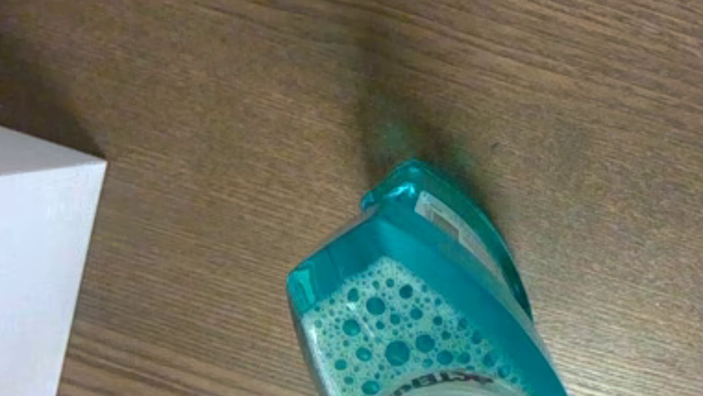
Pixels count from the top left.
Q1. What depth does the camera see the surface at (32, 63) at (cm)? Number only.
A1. 24.1

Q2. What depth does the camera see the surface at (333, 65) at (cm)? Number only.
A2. 22.7

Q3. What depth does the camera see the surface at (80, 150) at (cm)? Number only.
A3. 24.3

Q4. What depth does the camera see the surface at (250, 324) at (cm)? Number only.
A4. 24.4

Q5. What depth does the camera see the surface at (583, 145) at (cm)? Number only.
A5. 21.8

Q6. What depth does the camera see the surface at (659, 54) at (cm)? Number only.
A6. 21.0

